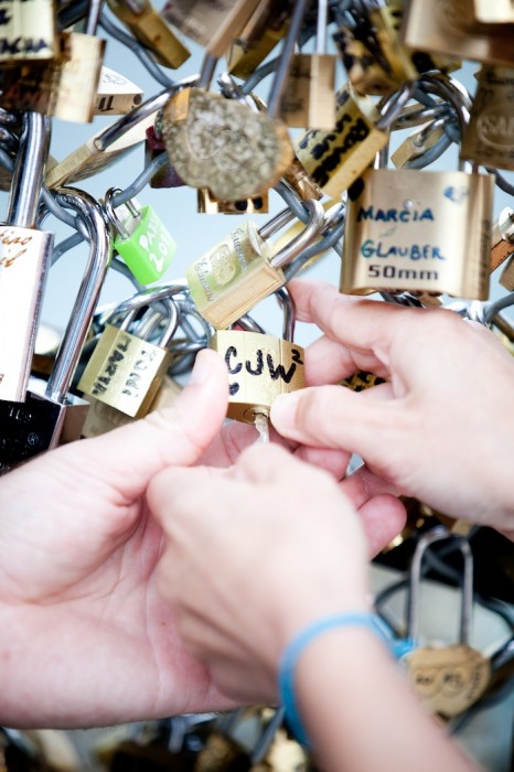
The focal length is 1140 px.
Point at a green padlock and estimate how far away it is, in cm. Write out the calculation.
Position in the image: (140, 238)
Edge pixels: (110, 188), (161, 276)
Size in pixels = sqrt((161 - 110)^2 + (276 - 188)^2) = 102 px
Real size ≈ 3.7 cm
Depth = focal length * real size / size in pixels = 1140 * 3.7 / 102 = 41.4 cm
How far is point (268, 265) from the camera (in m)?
0.372
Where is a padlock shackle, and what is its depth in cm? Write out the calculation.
Position in the image: (85, 289)
Edge pixels: (63, 401), (94, 199)
Size in pixels = sqrt((94 - 63)^2 + (401 - 199)^2) = 204 px
Real size ≈ 7.2 cm
Depth = focal length * real size / size in pixels = 1140 * 7.2 / 204 = 40.2 cm
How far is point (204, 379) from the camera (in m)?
0.384
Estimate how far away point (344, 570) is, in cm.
29.9
